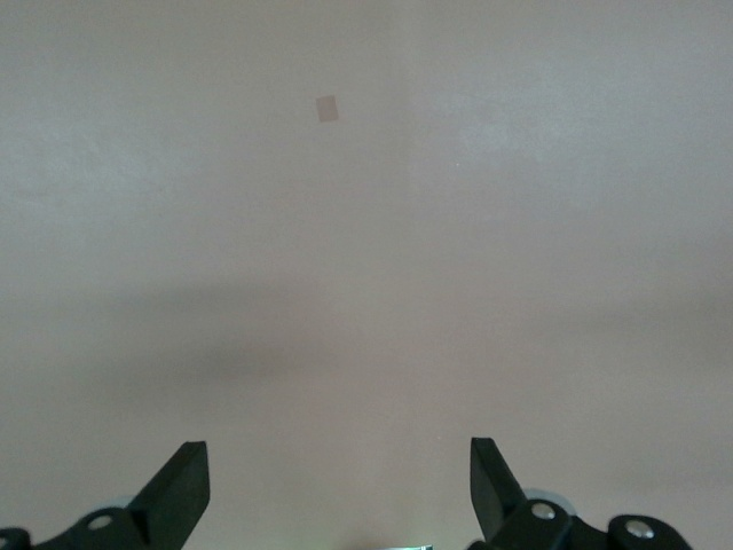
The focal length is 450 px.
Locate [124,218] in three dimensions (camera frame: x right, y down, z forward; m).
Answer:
(-0.314, -0.079, 0.563)

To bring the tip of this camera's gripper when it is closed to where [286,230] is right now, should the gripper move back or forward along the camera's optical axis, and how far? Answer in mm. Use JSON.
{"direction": "forward", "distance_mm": 407}

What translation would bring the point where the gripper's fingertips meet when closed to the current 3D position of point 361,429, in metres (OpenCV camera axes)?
(-0.002, 0.147, 0.459)

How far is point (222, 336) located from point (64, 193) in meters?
0.27

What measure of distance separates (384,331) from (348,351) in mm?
55

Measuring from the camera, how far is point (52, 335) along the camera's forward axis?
588 mm

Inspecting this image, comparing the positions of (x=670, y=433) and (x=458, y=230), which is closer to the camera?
(x=458, y=230)

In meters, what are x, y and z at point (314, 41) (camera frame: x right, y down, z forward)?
(-0.067, -0.286, 0.530)

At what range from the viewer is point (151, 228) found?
566mm

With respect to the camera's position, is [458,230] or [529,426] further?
[529,426]

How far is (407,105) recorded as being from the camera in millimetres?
545

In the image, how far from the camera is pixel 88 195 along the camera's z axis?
557mm

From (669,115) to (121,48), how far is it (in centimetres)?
67.7

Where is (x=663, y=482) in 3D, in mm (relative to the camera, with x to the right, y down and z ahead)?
(433, 299, 649)

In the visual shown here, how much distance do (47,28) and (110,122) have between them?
121 millimetres

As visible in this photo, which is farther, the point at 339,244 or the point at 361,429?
the point at 361,429

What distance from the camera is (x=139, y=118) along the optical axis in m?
0.54

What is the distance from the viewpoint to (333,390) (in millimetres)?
612

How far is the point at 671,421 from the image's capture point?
0.63 metres

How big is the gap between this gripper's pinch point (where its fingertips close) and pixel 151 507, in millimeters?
69

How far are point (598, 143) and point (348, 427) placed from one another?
0.50m

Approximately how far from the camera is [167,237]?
56.9 centimetres

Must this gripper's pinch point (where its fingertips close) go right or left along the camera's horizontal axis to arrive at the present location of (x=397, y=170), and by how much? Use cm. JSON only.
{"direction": "right", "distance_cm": 4.5}

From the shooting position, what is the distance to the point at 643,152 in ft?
1.84

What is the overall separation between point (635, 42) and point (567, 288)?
31.1cm
